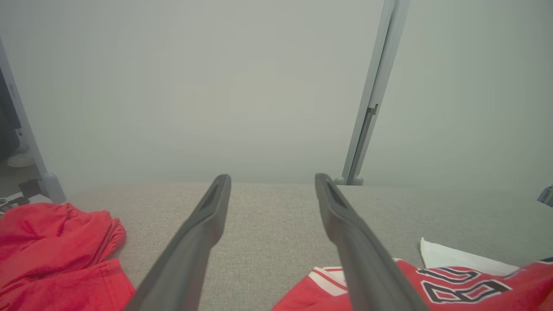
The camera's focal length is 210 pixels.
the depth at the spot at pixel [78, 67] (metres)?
Roughly 0.512 m.
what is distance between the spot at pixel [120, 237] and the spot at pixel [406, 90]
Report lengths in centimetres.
I get 78.3 cm.
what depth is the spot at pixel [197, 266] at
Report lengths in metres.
Estimated at 0.066 m.
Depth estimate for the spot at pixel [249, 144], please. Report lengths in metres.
Roughly 0.663 m from the viewpoint.
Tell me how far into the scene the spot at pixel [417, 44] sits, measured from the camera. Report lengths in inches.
23.4 in from the camera.
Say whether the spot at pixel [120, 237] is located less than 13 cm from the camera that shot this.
no
